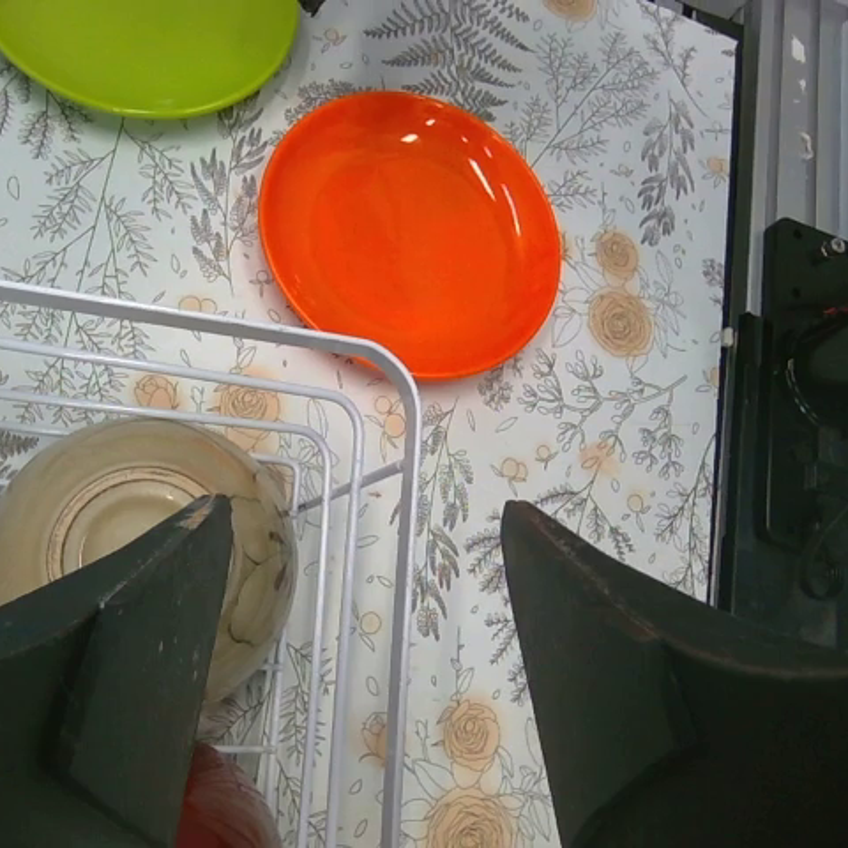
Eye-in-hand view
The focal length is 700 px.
> To tow the beige bowl at pixel (121, 523) closer to the centre of the photo, which side of it should the rope be tied to, left or right?
Right.
> To reach the beige bowl at pixel (121, 523) from the image centre, should the gripper move towards or away from the image's right edge?
Away from.
